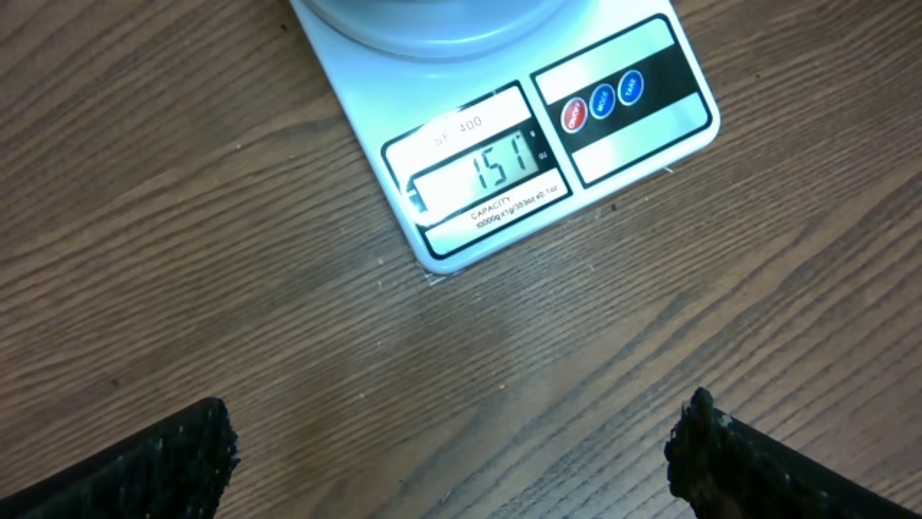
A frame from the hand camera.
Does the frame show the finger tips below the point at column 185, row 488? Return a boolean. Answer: False.
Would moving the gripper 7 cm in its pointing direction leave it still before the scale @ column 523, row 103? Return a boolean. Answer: True
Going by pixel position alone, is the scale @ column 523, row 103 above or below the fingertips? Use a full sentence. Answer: In the picture, the scale @ column 523, row 103 is above the fingertips.
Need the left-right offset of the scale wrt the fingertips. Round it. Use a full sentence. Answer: Centering the tool tip on the scale calls for a sideways translation of 3 cm right.
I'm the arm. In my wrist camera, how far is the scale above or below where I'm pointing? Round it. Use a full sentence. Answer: According to the wrist camera, the scale sits relative to the claw's center line at 4 cm up.
